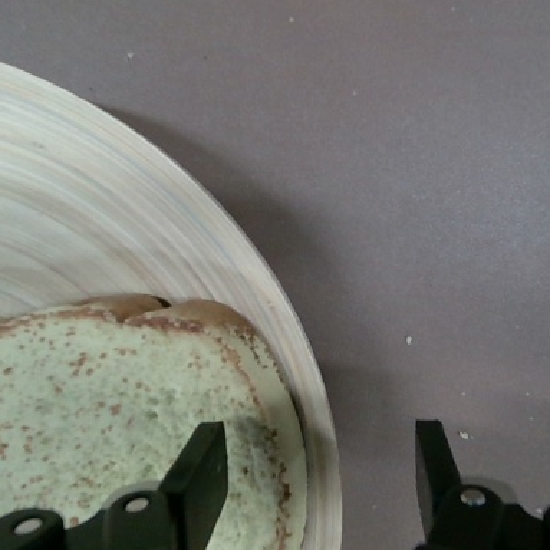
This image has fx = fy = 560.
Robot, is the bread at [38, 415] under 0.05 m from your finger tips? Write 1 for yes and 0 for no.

0

